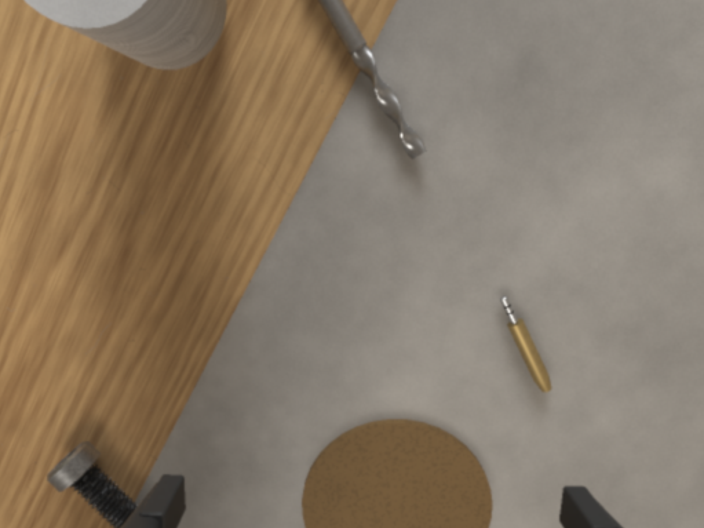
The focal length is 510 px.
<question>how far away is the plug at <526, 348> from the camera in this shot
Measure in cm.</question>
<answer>24.2 centimetres</answer>
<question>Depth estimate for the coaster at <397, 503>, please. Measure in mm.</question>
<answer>262 millimetres</answer>
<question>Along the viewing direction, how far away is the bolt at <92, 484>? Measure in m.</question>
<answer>0.245 metres</answer>
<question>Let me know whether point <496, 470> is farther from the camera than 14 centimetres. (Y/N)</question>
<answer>Y</answer>
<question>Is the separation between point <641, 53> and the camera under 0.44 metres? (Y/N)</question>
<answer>Y</answer>
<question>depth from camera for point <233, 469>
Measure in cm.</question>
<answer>26.2 centimetres</answer>
